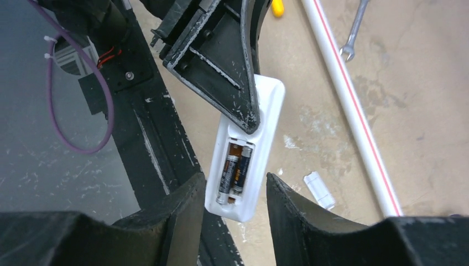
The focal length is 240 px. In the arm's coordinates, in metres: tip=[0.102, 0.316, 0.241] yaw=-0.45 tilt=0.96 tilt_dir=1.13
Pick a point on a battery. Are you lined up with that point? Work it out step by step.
Battery: pixel (240, 177)
Spot straight below the gripper: (237, 176)
Error right in the image ≈ 0.002 m
Error up in the image ≈ 0.000 m
Image right, in the arm's axes = (cos(yaw), sin(yaw)) = (cos(-0.45), sin(-0.45)) = (0.900, -0.435)
Image up, in the arm's axes = (-sin(yaw), cos(yaw)) = (0.435, 0.900)
Move = error right * image right + error up * image up = 0.002 * (0.900, -0.435) + 0.000 * (0.435, 0.900) = (0.002, -0.001) m
Goal = tip + move = (0.102, 0.316) + (0.002, -0.001) = (0.104, 0.315) m
Length of the move = sqrt(0.002^2 + (-0.001)^2) = 0.002 m
Lined up (within 0.02 m)? 0.002 < 0.02, so yes
